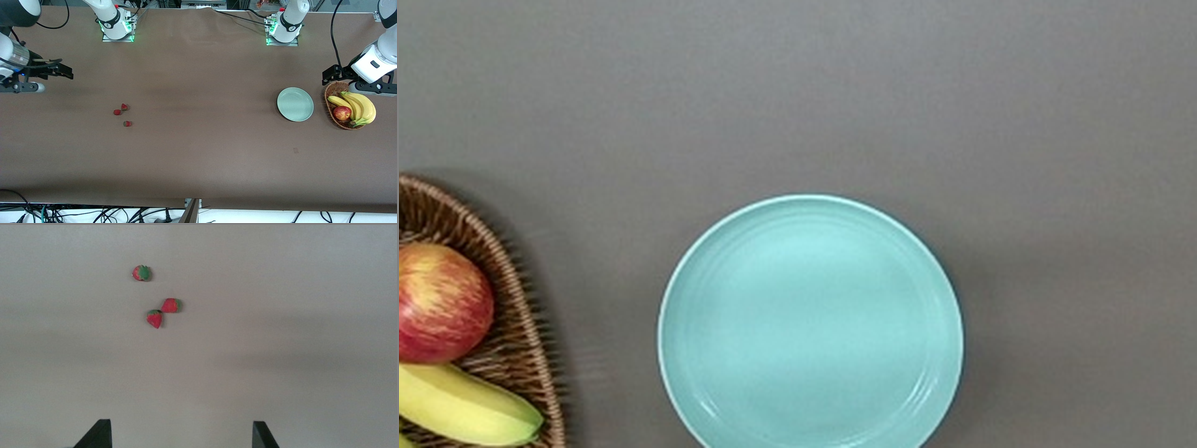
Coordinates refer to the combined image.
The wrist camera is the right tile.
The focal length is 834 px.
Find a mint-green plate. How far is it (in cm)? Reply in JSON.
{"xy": [809, 342], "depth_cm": 55.9}
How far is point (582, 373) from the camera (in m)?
0.569
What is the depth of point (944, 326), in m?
0.544
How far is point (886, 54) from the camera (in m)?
0.533
